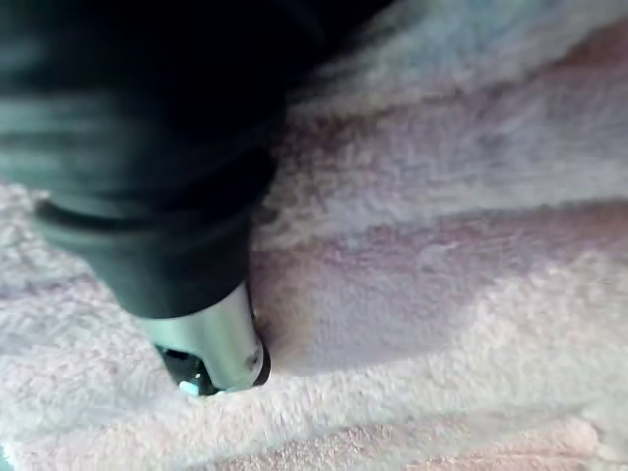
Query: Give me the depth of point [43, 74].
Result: Roughly 8.7 cm.
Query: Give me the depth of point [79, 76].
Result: Roughly 8.9 cm.
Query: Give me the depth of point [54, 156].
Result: Roughly 10.4 cm.
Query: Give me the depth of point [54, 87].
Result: Roughly 9.0 cm.
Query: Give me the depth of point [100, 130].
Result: Roughly 9.9 cm.
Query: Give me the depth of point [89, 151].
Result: Roughly 10.3 cm.
